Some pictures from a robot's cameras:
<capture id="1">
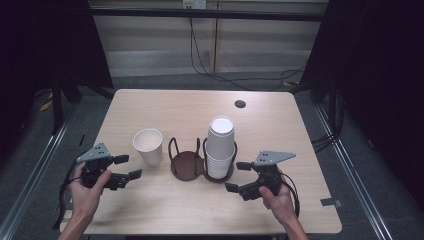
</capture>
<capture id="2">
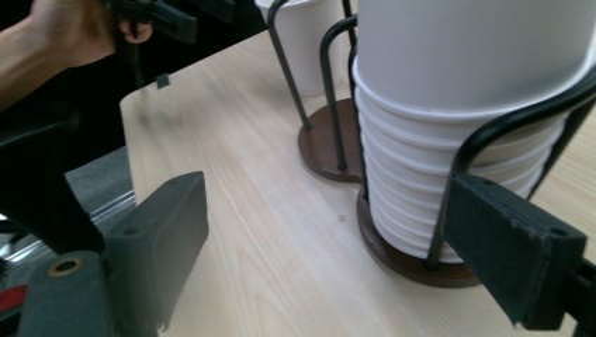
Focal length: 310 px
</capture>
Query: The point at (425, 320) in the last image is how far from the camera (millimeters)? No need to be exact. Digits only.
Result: 174
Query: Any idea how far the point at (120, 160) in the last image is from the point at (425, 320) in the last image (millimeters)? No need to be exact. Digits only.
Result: 1596
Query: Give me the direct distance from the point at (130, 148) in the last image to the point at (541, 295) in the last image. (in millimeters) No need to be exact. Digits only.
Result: 418
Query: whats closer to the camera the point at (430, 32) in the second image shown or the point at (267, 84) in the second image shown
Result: point at (430, 32) in the second image shown
